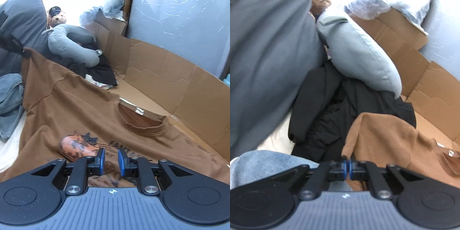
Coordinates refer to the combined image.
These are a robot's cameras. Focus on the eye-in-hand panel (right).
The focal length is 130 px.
Prompt: Say the depth of the large grey cushion at pixel (250, 71).
a: 0.038 m b: 0.146 m c: 0.019 m d: 0.075 m
Response: b

Prompt: depth from camera for the black garment at pixel (329, 115)
a: 0.239 m b: 0.406 m c: 0.141 m d: 0.083 m
Response: a

Prompt: distance camera the grey neck pillow at pixel (359, 53)
a: 0.215 m b: 0.468 m c: 0.099 m d: 1.018 m
Response: a

Prompt: Quick one: pixel (361, 35) or pixel (376, 38), which is farther out from the camera?
a: pixel (361, 35) b: pixel (376, 38)
Response: b

Prompt: From the camera, how far is pixel (302, 116)?
a: 0.453 m b: 2.110 m c: 0.978 m d: 0.210 m
Response: d

